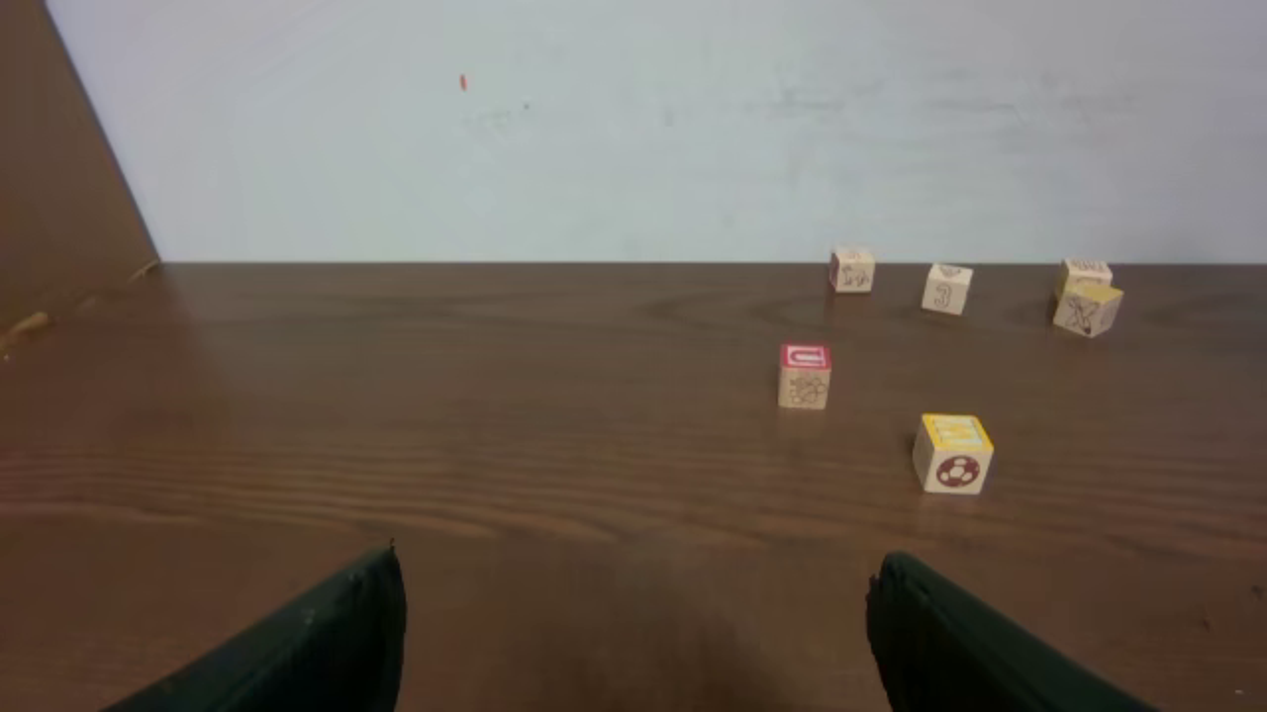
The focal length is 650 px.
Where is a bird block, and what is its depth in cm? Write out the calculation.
Position in the image: (953, 455)
Opposite edges: (950, 493), (955, 416)
Size in pixels = sqrt((955 - 950)^2 + (493 - 416)^2) = 77 px
Actual size ≈ 4.0 cm
Distance from the camera = focal length * actual size / size in pixels = 650 * 4.0 / 77 = 33.8 cm
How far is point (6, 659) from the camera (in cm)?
27.0
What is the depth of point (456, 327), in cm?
50.9
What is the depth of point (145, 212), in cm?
61.7
